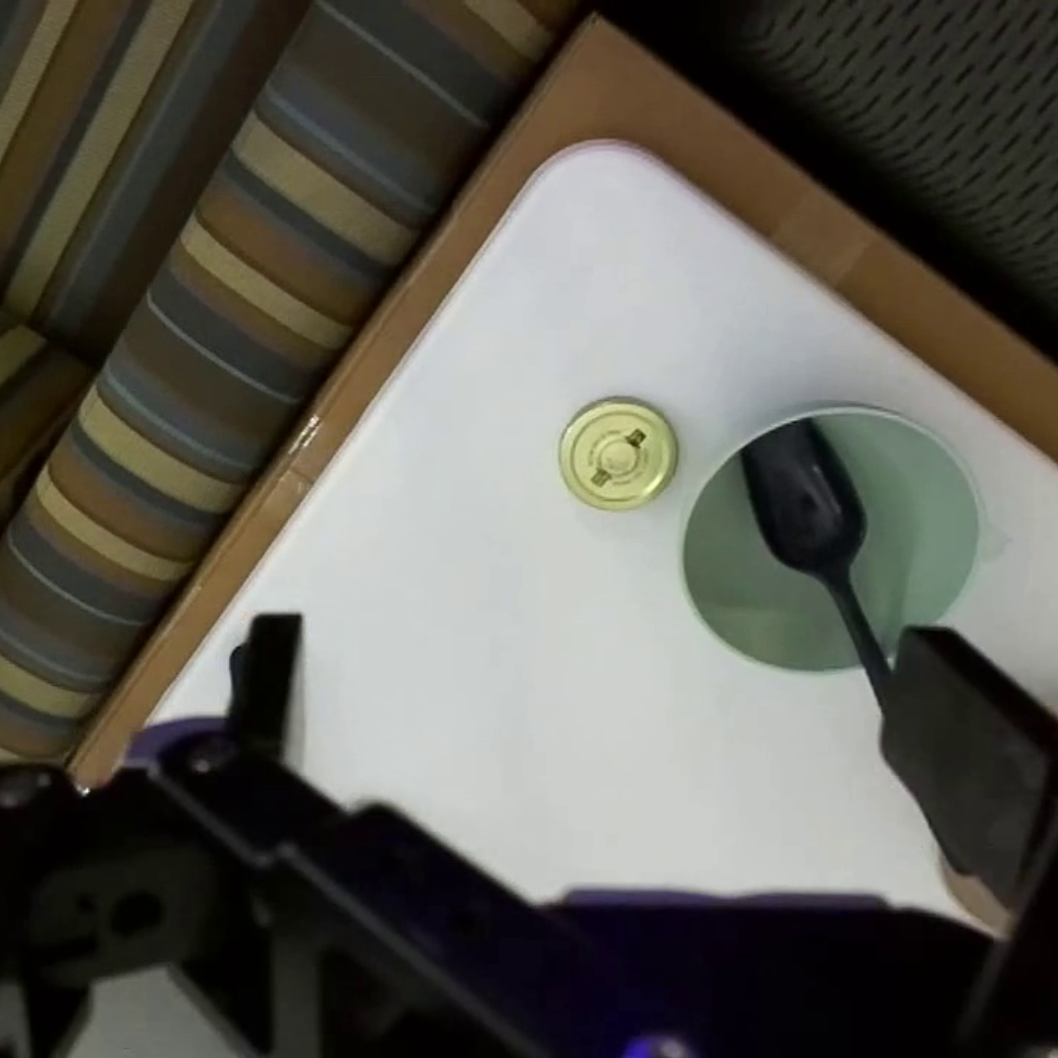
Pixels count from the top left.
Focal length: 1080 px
For a grab at the centre of this view, which way should the robot correct to get the spoon at x=807, y=509, left or right? Format: JSON
Answer: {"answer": "right"}
With x set to the gold lid at x=617, y=438's center column, would img[:, x:] contain the spoon at x=807, y=509's center? Format: JSON
Answer: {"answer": "yes"}
